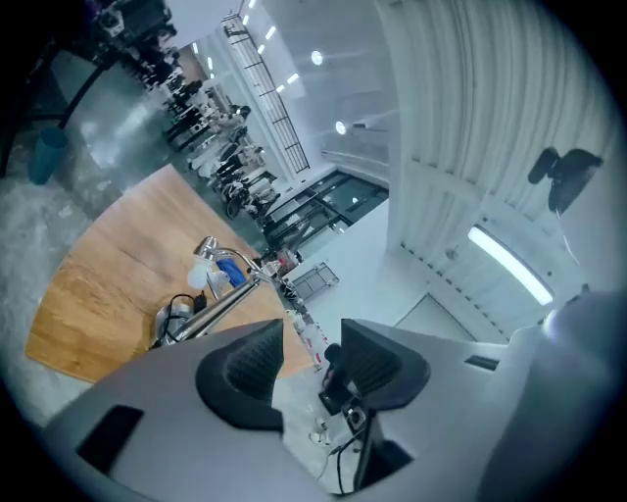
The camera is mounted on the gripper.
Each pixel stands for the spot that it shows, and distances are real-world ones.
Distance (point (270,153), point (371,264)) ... 6.13 m
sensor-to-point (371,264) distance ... 3.03 m
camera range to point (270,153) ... 5.73 m
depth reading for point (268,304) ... 0.77 m
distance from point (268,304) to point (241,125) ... 2.95 m
